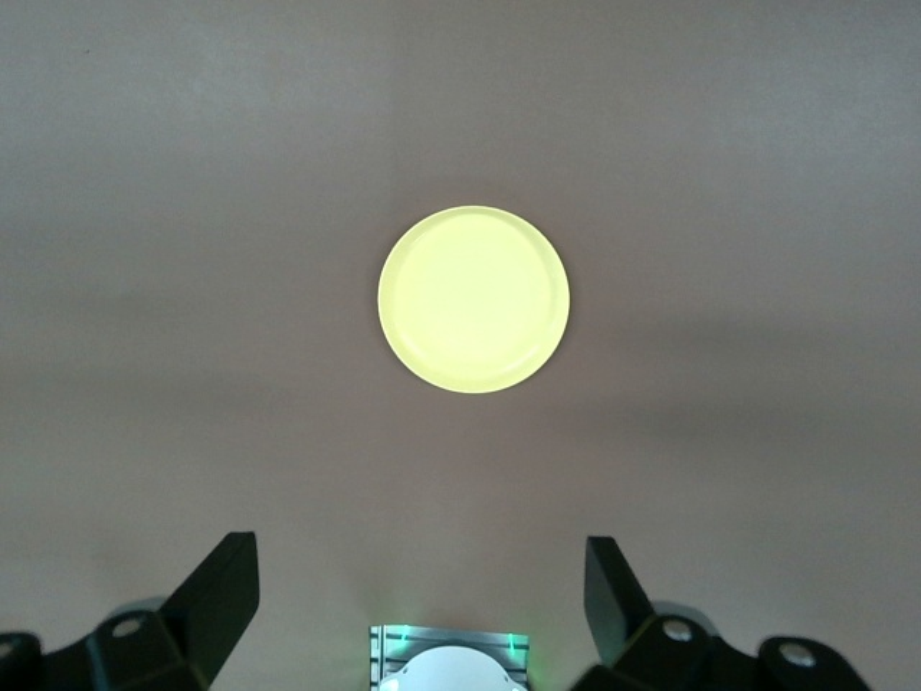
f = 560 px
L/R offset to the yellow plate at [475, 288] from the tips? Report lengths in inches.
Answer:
1.0 right
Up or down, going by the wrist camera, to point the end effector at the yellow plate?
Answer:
up
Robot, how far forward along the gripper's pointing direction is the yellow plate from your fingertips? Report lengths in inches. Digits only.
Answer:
15.7
